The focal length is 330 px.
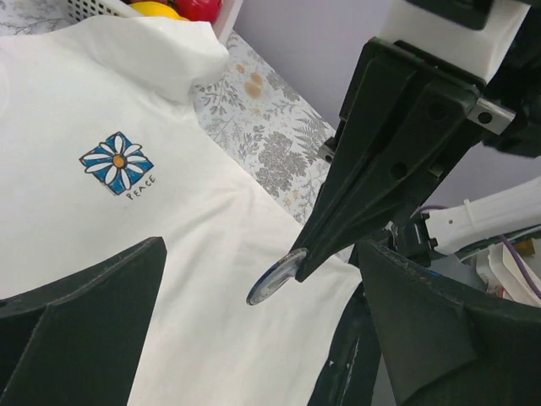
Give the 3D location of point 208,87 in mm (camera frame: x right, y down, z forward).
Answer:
(-101, -216, 604)

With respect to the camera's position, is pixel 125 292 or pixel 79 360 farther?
pixel 125 292

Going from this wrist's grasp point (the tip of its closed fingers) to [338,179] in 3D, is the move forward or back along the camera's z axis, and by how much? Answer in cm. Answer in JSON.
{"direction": "forward", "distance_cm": 3.2}

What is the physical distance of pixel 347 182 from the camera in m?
0.18

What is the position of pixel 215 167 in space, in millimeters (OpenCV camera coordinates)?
(-77, -61, 533)

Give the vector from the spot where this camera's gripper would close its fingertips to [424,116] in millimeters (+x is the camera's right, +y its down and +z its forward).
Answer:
(77, -60, 6)

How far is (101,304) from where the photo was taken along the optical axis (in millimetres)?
92

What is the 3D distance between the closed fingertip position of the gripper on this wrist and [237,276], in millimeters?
335

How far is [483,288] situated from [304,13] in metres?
0.79

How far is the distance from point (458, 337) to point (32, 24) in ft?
2.01

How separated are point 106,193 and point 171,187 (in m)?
0.09

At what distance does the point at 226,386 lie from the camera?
0.40m

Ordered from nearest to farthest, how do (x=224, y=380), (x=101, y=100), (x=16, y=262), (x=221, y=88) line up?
(x=16, y=262) → (x=224, y=380) → (x=101, y=100) → (x=221, y=88)

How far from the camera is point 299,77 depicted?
766 millimetres

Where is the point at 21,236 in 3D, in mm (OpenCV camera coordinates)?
(-260, 33, 352)

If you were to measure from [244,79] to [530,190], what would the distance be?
1.693 feet

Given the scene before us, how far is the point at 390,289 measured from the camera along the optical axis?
11.3cm

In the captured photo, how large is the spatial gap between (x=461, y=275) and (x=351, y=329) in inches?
17.02

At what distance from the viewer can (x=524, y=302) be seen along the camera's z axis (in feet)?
2.65

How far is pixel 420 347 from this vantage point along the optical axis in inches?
3.59

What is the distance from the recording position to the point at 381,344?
0.12 metres

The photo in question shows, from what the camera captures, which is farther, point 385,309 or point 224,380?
point 224,380

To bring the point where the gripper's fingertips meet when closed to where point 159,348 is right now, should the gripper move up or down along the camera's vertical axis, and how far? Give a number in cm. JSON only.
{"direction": "down", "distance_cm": 14.6}

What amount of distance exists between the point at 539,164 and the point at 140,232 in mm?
805

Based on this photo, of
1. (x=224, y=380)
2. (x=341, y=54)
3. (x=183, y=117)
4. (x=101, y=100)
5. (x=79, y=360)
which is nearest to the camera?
(x=79, y=360)

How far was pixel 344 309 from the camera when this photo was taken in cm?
55.8

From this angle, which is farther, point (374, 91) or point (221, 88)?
point (221, 88)
